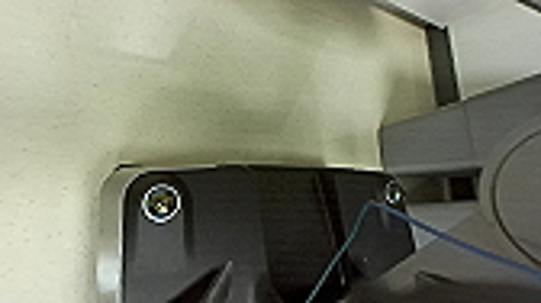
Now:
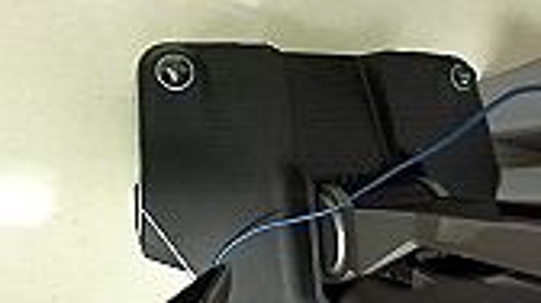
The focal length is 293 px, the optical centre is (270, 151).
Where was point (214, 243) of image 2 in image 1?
out of view
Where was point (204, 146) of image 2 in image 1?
[185, 279]
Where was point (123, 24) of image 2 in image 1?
[83, 112]
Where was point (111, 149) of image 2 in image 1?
[55, 250]
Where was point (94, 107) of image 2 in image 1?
[40, 203]
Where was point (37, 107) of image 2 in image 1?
out of view
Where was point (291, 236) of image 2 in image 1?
out of view
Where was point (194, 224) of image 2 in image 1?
out of view
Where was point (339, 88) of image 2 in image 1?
[301, 201]
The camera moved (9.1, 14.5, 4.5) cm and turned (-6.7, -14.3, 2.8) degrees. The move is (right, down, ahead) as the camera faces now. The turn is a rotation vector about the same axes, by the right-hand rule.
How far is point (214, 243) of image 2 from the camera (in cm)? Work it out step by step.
Match in image 1: out of view, so can't triangulate
Estimated depth ≈ 39.2 cm
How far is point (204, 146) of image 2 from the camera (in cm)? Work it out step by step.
Match in image 1: (185, 279)
Lens distortion: small
With the camera's turn undone = (185, 279) rotated by (6.7, 14.3, -2.8) degrees = (267, 238)
Parallax in y = 238 − 146 = 92 px
Pixels from centre = 238 − 151 = 87 px
Depth = (focal length × move down − pixels from centre × move ahead) ÷ parallax = (293 × 14.5 − 87 × 4.5) ÷ 92 = (4248.5 − 391.5) ÷ 92 = 3857 ÷ 92 = 41.9 cm
